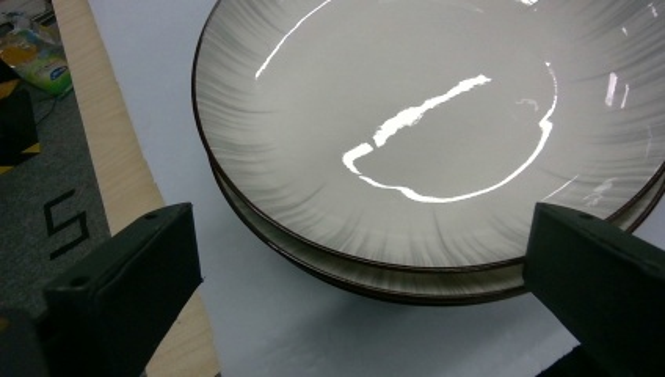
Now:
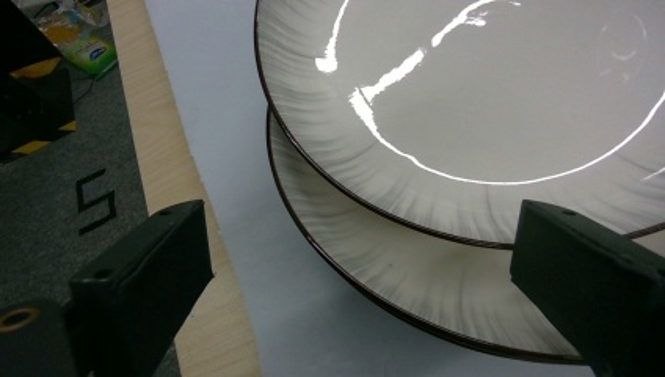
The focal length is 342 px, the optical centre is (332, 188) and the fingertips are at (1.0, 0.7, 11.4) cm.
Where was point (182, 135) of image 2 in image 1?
[136, 143]
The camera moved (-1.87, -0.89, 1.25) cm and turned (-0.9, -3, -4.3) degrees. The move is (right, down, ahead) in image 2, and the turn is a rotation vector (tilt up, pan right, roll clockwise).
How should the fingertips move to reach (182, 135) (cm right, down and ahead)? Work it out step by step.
Same point in image 1: (136, 143)
Lens distortion: small, but there's too little parallax to triangulate reliably
Depth ~ 22.0 cm
Right of the camera = (x - centre x) * depth / focal length = (182 - 332) * 22.0 / 342 = -9.6 cm
Down from the camera = (y - centre y) * depth / focal length = (135 - 188) * 22.0 / 342 = -3.4 cm
Offset = (right, down, depth) - fingertips = (-9.6, -3.4, 22.0) - (1.0, 0.7, 11.4) = (-10.6, -4.1, 10.6) cm
Between the fingers? no
